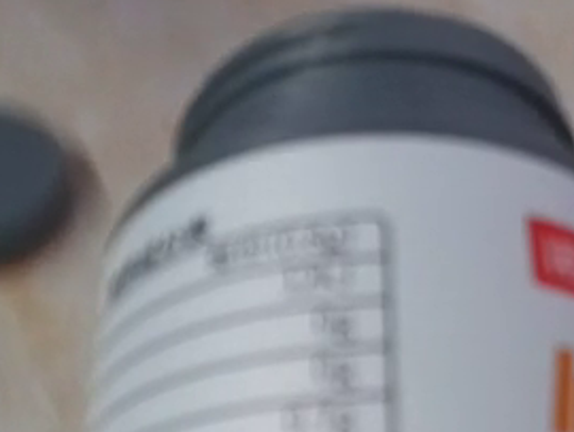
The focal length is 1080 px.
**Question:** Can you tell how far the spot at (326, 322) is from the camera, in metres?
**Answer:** 0.073 metres

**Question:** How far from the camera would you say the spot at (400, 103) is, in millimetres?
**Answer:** 85 millimetres

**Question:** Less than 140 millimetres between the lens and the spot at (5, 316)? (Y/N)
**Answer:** N

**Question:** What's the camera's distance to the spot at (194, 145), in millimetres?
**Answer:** 90 millimetres

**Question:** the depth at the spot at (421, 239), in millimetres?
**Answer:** 76 millimetres

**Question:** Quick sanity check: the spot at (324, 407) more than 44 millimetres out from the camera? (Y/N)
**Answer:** Y

